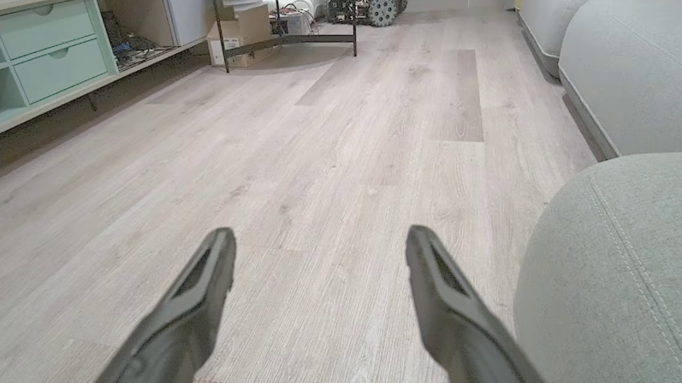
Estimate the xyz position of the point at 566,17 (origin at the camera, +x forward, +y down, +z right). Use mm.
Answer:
(1645, -661, 854)

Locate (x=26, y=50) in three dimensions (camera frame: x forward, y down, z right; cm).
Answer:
(138.6, -48.2, -108.1)

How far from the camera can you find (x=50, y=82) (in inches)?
59.03

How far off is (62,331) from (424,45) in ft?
7.67

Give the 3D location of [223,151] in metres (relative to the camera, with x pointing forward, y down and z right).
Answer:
(1.446, -0.134, -0.400)

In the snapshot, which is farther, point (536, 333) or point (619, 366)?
point (536, 333)

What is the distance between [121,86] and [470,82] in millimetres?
1832

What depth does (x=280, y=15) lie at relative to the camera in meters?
2.83

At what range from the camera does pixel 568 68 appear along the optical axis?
148.6 centimetres

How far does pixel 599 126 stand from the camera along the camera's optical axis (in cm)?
113.3

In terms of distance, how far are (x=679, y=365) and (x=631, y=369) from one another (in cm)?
2.9

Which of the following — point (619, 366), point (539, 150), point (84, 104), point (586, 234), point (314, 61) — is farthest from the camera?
point (314, 61)

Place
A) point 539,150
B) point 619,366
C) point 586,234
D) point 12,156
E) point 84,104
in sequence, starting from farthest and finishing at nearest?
point 84,104 > point 12,156 > point 539,150 > point 586,234 > point 619,366

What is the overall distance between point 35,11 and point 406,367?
5.346ft

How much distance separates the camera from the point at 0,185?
1.37 meters

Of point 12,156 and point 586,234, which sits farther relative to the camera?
point 12,156

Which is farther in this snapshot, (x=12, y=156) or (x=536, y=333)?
(x=12, y=156)

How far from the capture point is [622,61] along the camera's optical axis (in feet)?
3.43

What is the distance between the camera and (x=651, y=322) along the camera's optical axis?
1.039ft

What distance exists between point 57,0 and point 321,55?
1439mm

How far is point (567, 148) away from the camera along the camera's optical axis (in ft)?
4.24

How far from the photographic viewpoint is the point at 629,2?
1.26 metres

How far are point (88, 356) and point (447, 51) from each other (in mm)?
2234
